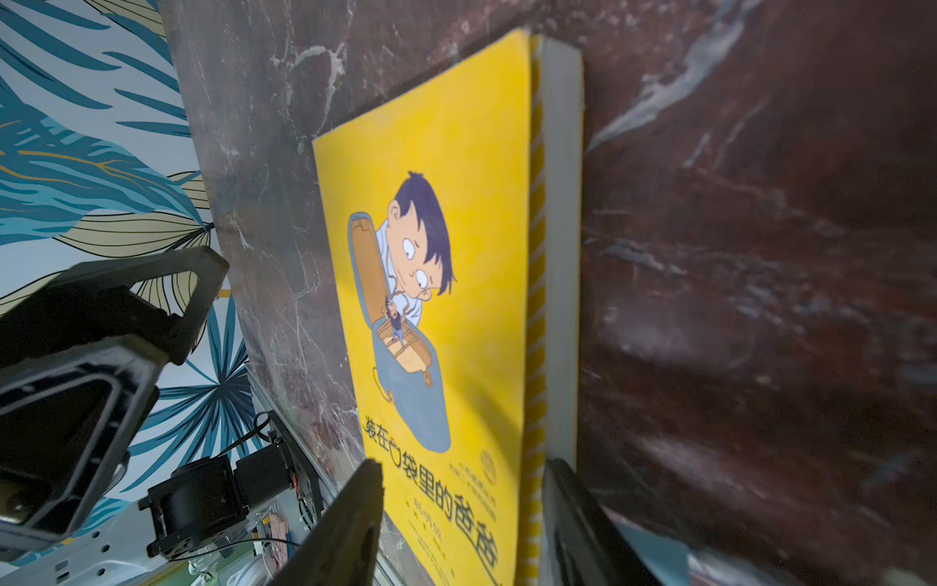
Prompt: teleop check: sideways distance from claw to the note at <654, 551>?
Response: Probably 56 millimetres to the right.

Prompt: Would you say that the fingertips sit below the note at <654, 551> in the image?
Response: No.

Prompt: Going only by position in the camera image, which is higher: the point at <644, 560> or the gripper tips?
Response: In the camera image, the gripper tips appear higher than the point at <644, 560>.

